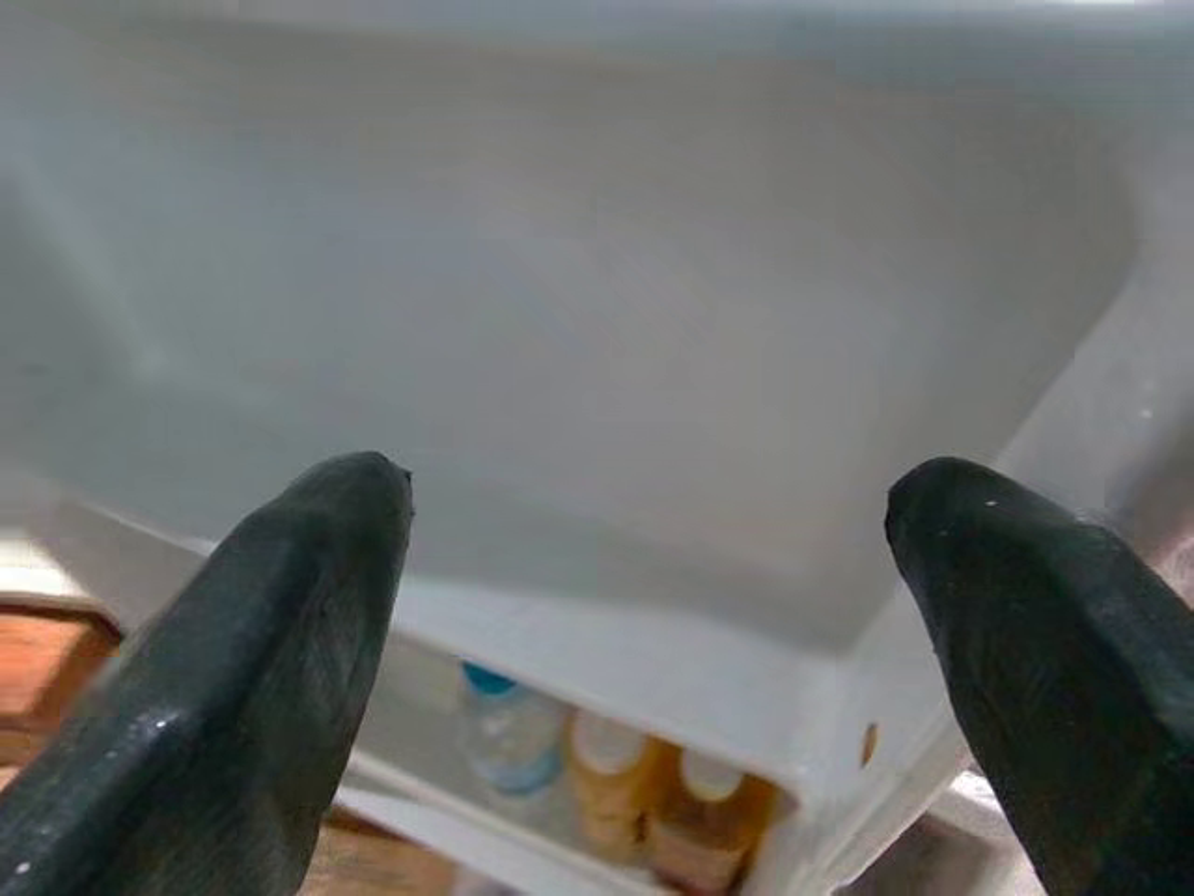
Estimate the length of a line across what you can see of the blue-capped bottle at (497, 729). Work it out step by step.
Real size ≈ 5.7 cm
Endpoints: (459, 727), (563, 734)
Size in pixels = √((563 − 459)² + (734 − 727)²) = 104 px
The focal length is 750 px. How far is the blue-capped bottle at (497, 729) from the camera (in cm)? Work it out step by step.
Distance = focal length × real size / size in pixels = 750 × 5.7 / 104 = 41.1 cm
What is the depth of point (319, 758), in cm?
7.1
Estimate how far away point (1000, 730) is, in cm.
7.4
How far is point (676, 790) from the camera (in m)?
0.382
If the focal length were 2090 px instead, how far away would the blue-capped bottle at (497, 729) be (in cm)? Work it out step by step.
Distance = focal length × real size / size in pixels = 2090 × 5.7 / 104 = 114.5 cm
